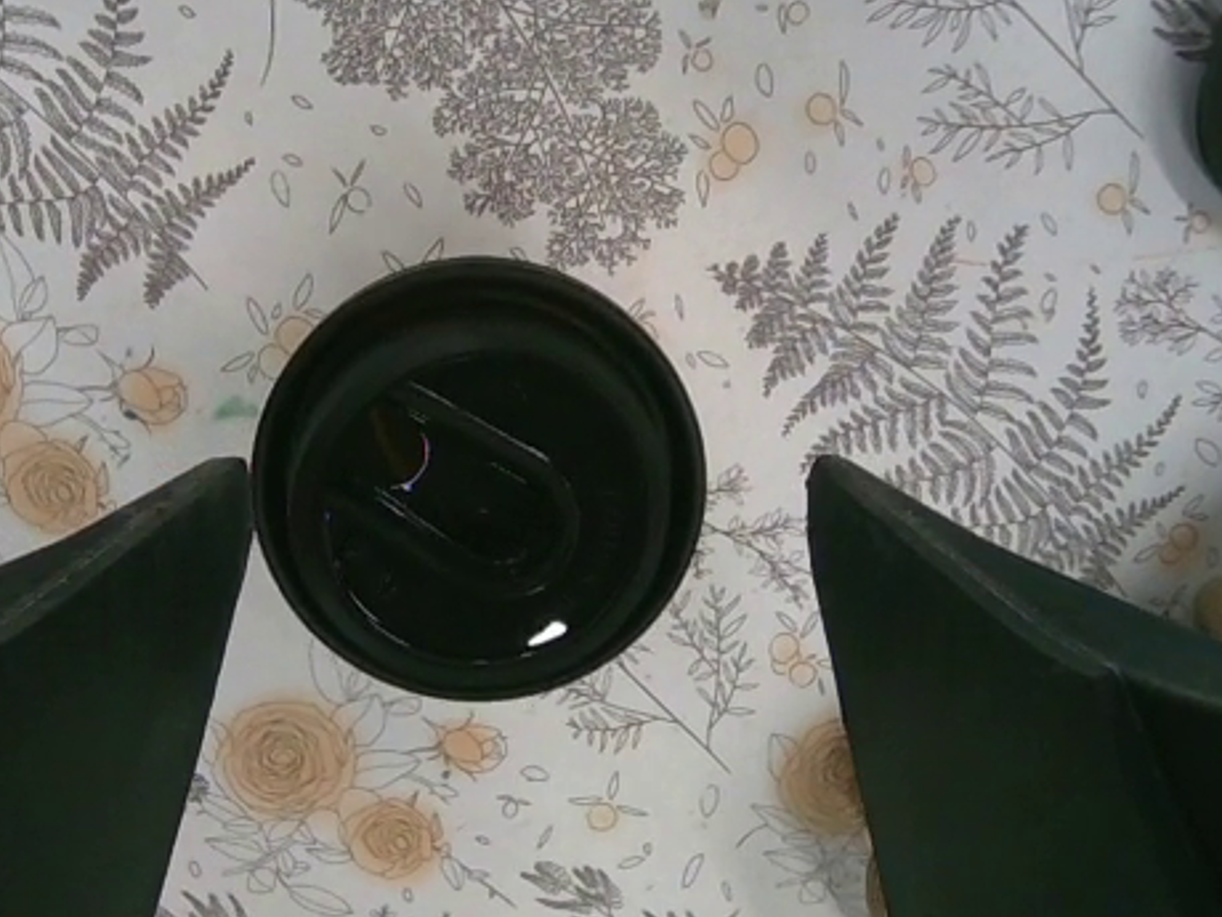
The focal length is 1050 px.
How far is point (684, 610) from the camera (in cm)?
30.9
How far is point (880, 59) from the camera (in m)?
0.28
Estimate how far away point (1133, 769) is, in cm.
6.8
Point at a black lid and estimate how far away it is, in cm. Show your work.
Position in the image: (476, 469)
Edges: (478, 261), (478, 697)
Size in pixels = 697 - 261 = 436 px
Real size ≈ 8.4 cm
Depth = focal length × real size / size in pixels = 1050 × 8.4 / 436 = 20.2 cm
